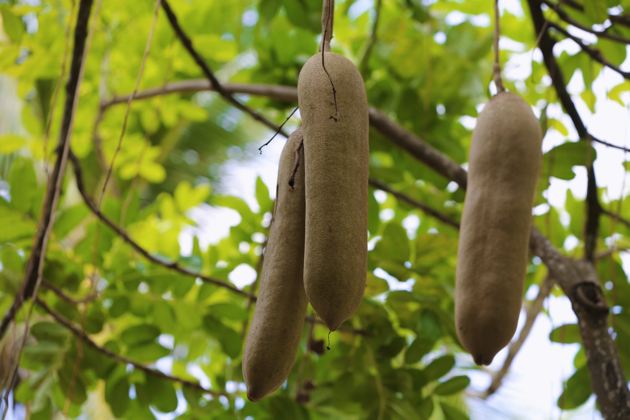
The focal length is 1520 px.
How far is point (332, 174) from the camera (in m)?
2.162
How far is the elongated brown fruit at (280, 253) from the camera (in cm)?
221.9
